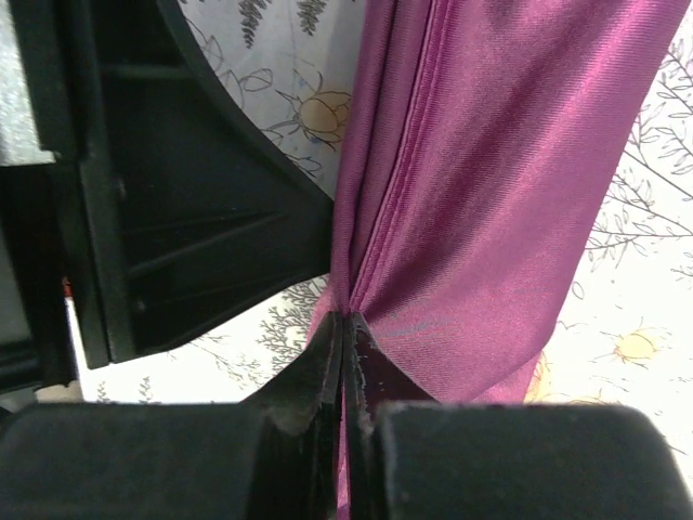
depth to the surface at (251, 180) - 4.2 inches
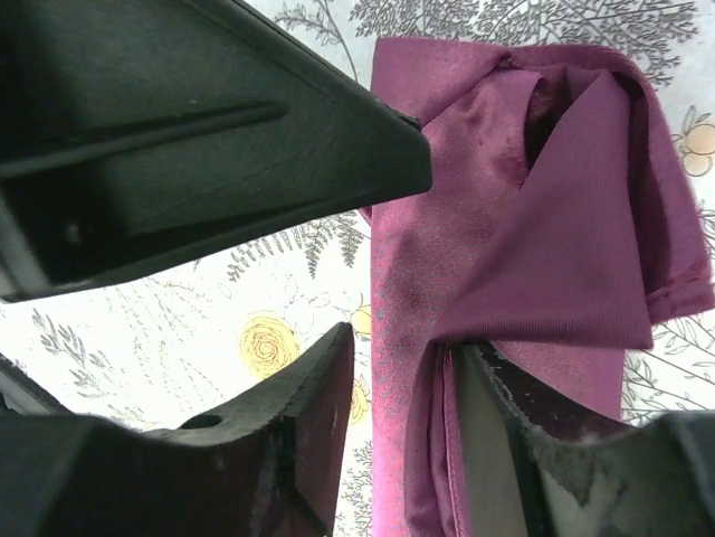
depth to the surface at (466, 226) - 6.4 inches
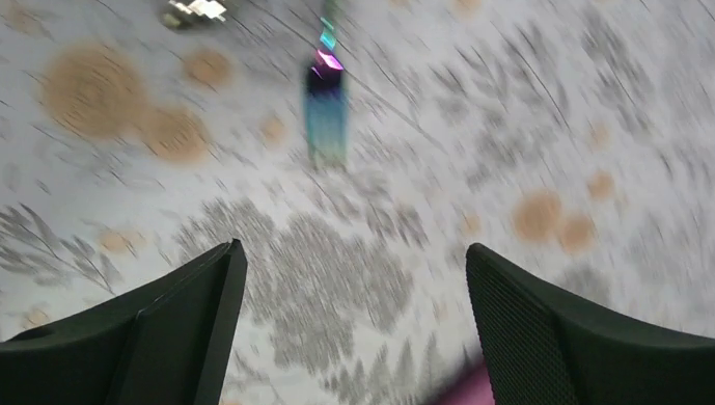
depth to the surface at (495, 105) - 10.8 inches
